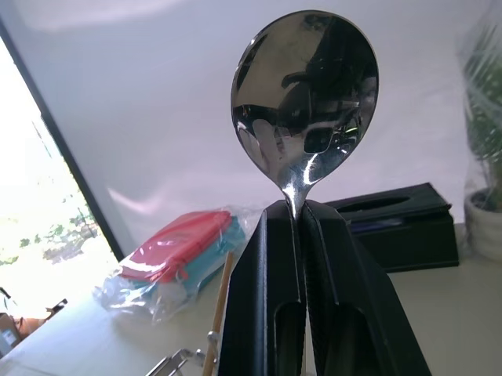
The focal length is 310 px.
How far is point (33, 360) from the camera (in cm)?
56.9
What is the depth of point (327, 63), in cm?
9.8
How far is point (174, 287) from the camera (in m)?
0.530
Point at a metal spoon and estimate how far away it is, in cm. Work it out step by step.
Position in the image: (306, 84)
Endpoints: (251, 158), (357, 28)
Span in the image = sqrt((357 - 251)^2 + (158 - 28)^2) = 168 px
Actual span ≈ 5.2 cm
Distance = focal length * actual span / span in the image = 310 * 5.2 / 168 = 9.6 cm
